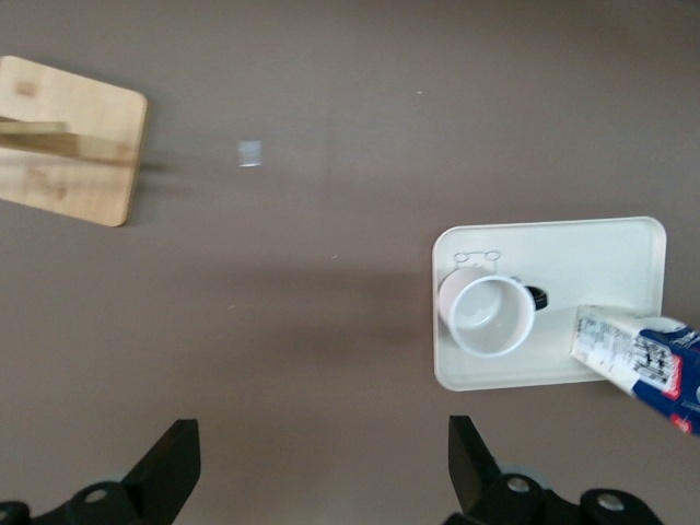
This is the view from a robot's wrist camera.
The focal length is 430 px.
hand lateral shift for the blue milk carton near (648, 354) ... Right by 0.330 m
lateral correction for the cup near (487, 308) ... Right by 0.187 m
